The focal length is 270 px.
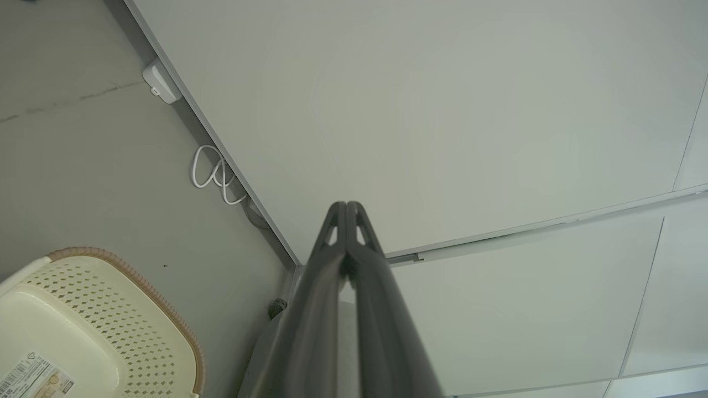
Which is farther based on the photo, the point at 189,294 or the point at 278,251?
the point at 278,251

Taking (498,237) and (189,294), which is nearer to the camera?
(189,294)

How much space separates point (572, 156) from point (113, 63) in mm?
1110

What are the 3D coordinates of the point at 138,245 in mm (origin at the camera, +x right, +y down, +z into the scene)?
(-425, 110, 522)

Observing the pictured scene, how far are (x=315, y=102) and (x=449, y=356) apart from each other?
49.78 inches

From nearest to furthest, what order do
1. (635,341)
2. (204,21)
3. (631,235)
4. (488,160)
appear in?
(204,21), (488,160), (631,235), (635,341)

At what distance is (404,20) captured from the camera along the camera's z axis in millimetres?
553

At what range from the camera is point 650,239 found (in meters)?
0.796

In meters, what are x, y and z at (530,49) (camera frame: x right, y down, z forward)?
(0.376, -0.301, 0.563)

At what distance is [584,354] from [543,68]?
4.263 feet

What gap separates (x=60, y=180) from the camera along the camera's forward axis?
1.384ft

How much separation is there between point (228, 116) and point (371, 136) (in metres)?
0.371

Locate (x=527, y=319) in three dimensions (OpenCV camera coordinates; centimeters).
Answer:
(69.2, 51.6, 105.1)

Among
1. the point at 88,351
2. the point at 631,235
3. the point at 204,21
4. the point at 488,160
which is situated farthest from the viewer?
the point at 631,235

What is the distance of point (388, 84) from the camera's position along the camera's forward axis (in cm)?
62.3

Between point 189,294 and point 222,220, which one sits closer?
point 189,294

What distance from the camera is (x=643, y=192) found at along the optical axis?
0.724 metres

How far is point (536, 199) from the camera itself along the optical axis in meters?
0.764

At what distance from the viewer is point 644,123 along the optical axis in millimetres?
621

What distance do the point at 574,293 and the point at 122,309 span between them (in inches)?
50.64

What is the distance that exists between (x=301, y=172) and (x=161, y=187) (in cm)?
33.3

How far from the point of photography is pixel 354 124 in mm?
680

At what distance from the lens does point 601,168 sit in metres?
0.696
